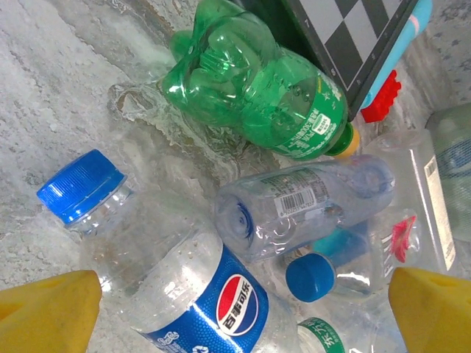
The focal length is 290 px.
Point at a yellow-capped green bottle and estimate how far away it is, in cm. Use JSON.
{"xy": [234, 80], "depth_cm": 13.6}
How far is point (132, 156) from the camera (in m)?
0.16
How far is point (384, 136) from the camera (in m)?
0.32
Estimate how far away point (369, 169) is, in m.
0.23
